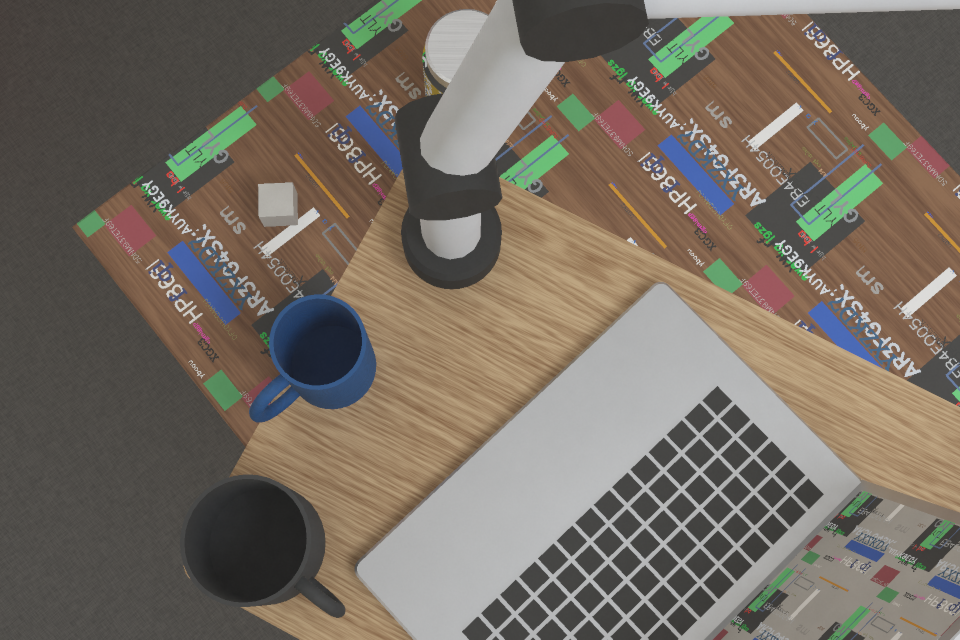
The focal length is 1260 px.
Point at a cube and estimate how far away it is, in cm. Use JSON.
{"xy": [278, 204], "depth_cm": 95.9}
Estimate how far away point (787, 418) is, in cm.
94.3
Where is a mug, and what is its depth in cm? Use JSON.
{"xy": [255, 545], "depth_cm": 92.8}
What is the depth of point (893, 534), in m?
0.852
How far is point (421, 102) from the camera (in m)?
0.767
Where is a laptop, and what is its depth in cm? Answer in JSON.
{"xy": [665, 514], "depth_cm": 92.6}
